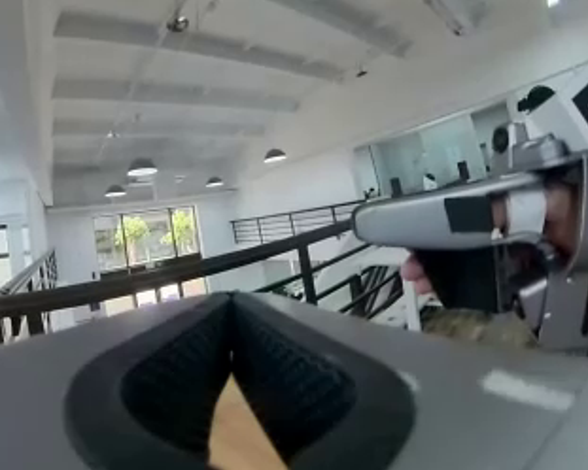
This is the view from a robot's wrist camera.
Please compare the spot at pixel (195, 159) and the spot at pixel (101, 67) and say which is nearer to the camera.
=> spot at pixel (101, 67)
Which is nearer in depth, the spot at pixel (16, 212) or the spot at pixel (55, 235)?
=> spot at pixel (16, 212)
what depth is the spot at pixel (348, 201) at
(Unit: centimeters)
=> 604
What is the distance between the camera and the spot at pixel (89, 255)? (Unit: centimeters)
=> 538
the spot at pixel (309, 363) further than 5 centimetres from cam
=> Yes.
